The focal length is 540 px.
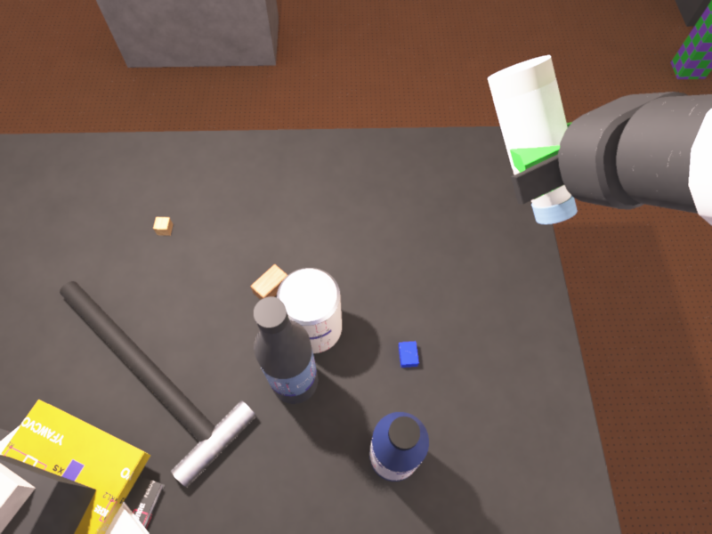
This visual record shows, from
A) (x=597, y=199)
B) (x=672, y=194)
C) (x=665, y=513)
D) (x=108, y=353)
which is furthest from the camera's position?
(x=665, y=513)

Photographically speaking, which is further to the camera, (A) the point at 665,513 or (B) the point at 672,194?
(A) the point at 665,513

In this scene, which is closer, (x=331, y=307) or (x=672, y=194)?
(x=672, y=194)

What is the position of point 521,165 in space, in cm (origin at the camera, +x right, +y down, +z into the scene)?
(11.0, -6.7, 35.8)

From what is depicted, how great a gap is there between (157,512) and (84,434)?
0.404 feet

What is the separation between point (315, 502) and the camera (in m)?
0.63

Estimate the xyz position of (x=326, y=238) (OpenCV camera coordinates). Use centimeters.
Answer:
(-4.4, -4.2, 79.1)

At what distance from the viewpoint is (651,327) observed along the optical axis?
1.48m

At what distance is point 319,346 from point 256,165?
32.7 centimetres

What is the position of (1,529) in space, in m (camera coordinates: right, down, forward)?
(-0.317, 0.234, 0.483)

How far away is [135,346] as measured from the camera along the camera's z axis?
69.4 centimetres

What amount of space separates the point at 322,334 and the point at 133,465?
9.98 inches

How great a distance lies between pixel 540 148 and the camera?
347mm

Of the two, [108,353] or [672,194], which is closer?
[672,194]

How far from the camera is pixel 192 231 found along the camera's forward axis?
79.5cm

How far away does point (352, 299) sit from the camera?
74.7cm

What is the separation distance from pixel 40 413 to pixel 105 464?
0.10 metres

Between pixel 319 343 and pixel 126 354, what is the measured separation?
0.805ft

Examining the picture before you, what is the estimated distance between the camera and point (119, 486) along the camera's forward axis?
1.915ft

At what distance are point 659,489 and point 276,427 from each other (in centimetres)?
108.3

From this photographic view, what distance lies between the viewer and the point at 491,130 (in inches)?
34.86

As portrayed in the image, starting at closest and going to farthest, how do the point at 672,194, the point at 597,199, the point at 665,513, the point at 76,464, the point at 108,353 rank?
1. the point at 672,194
2. the point at 597,199
3. the point at 76,464
4. the point at 108,353
5. the point at 665,513

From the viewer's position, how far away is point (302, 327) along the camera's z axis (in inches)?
22.50
